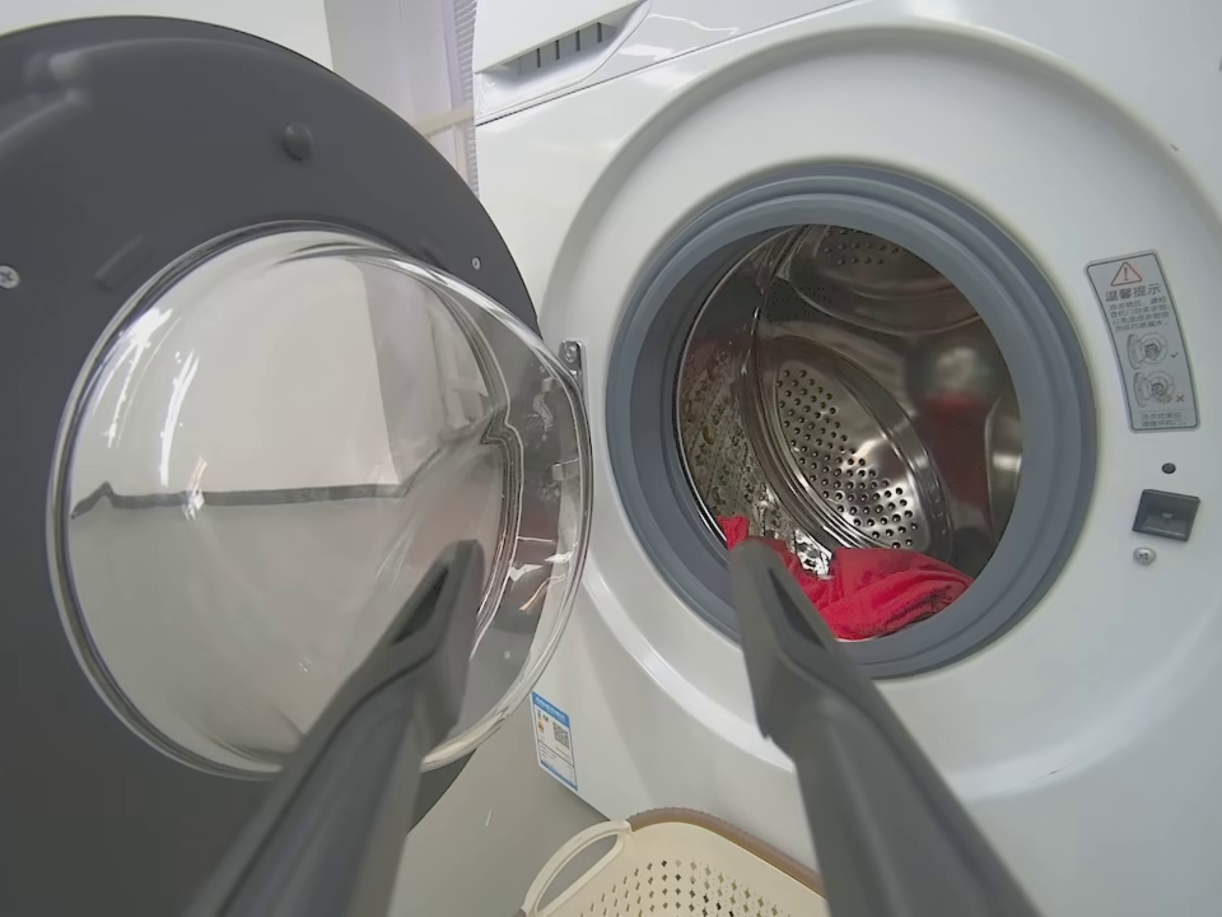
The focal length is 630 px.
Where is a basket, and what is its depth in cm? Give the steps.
Position in the image: (686, 867)
Edges: (547, 862), (794, 862)
Size in the image = 794 - 547 = 247 px
Real size ~ 19.2 cm
Distance from the camera = focal length * real size / size in the image = 630 * 19.2 / 247 = 49.0 cm
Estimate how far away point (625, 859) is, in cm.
52.2
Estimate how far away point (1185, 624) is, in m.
0.281
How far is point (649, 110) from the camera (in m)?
0.400
